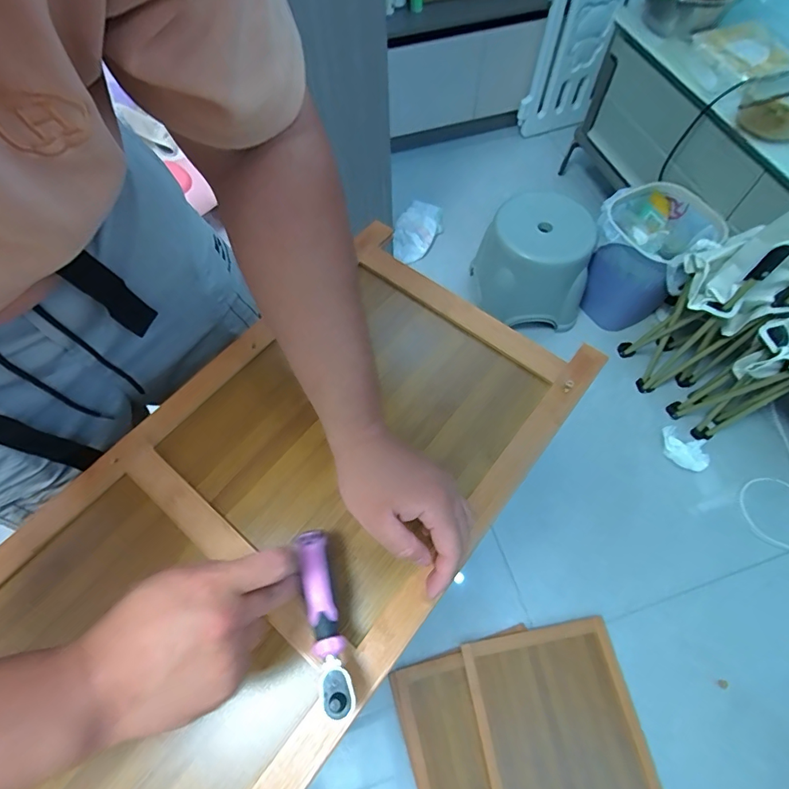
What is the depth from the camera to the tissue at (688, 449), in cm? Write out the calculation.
Edges: (662, 438), (709, 461)
Real size across the view ≈ 13.1 cm
Size in the image = √((709 − 662)² + (461 − 438)²) = 52 px
Focal length ≈ 430 px
Distance from the camera = focal length × real size / size in the image = 430 × 13.1 / 52 = 108.3 cm
